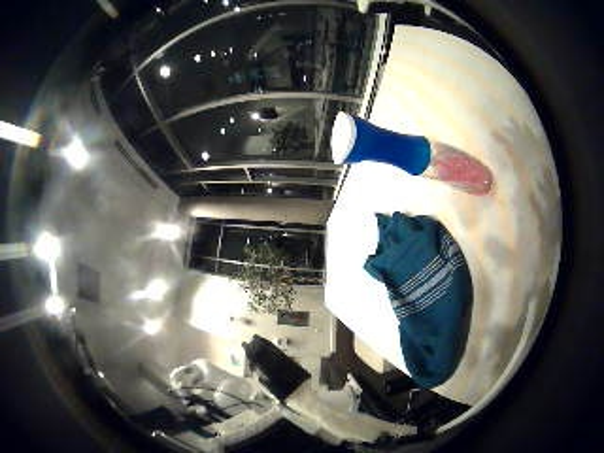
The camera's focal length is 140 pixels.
**Question:** Taking depth into account, what's the distance between point (406, 146) and point (259, 325) in meters? Roughly is fine. Tell me briefly.
**Answer:** The distance is about 3.8 m.

**Question:** which of point (259, 325) and point (195, 255) does the camera see from farther away
Tell me briefly.
**Answer:** Looks like point (195, 255).

**Question:** What's the distance to point (227, 248) from the camera position in meters? Roughly is fine. Tell me briefly.
**Answer:** 3.9 m.

**Question:** I want to know how far point (187, 238) is from the camera. (Unit: meters) Roughly is fine. Tell me briefly.
**Answer:** I'd estimate 3.6 m.

**Question:** How far does the camera sit from point (308, 304) in meters? Roughly is fine. Tell me briefly.
**Answer:** Estimated at 3.1 m.

**Question:** I need the actual distance from point (350, 216) to point (187, 238), not the on-screen one. (Unit: meters) Roughly is fine. Tell me briefly.
**Answer:** ~4.6 m

**Question:** Let me know the depth of point (350, 216). (Unit: meters) Roughly is fine. Tell me briefly.
**Answer:** It's 0.9 m away.

